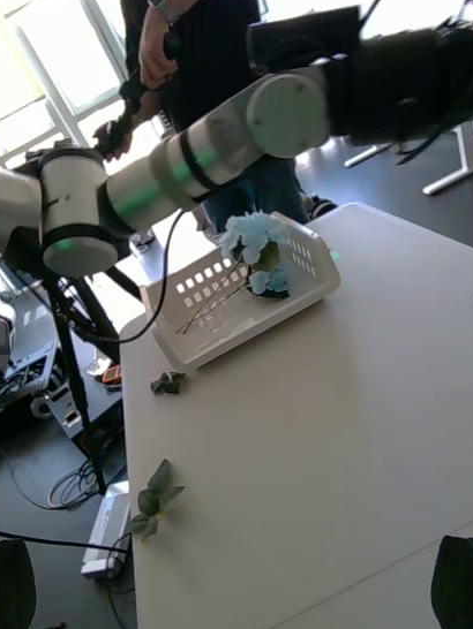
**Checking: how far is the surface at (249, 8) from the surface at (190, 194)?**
Approx. 111 centimeters.

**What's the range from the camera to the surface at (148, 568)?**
Approx. 57 centimeters.

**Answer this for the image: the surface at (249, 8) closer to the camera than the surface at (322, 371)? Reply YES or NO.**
NO.

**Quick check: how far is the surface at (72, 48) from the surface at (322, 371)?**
Approx. 455 centimeters.

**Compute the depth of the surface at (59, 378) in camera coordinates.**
Approx. 251 centimeters.

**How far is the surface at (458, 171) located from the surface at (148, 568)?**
Approx. 289 centimeters.

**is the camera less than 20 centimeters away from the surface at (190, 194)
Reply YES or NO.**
NO.

